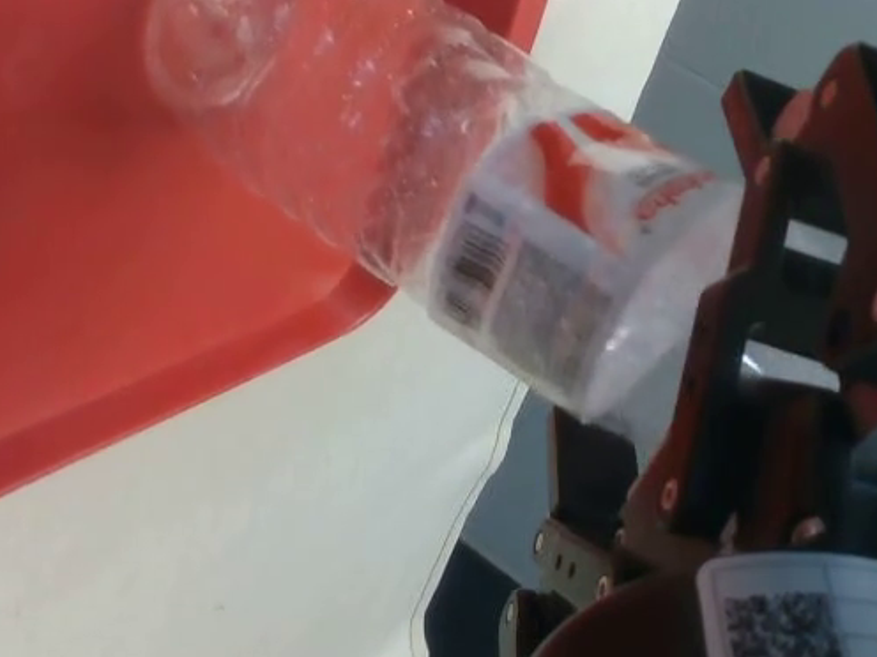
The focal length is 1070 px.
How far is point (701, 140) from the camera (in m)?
1.214
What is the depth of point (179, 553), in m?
0.477
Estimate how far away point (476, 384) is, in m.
0.665
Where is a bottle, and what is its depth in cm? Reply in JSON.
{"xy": [554, 237], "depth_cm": 23.6}
